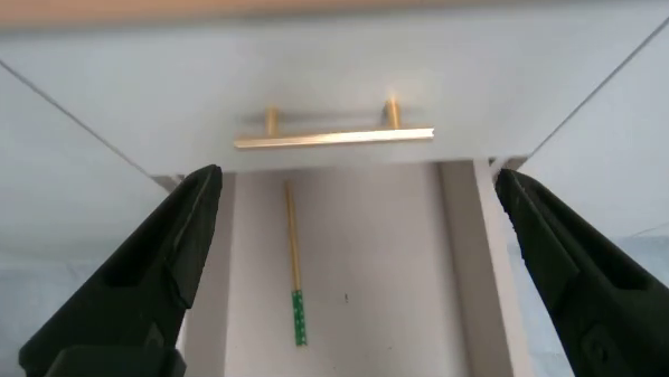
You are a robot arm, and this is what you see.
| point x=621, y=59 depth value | 27.8 cm |
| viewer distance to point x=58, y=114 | 29.5 cm |
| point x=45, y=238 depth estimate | 66.5 cm |
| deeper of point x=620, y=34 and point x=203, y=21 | point x=620, y=34 |
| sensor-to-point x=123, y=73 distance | 25.4 cm |
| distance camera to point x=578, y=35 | 25.1 cm |
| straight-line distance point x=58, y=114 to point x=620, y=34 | 42.7 cm |
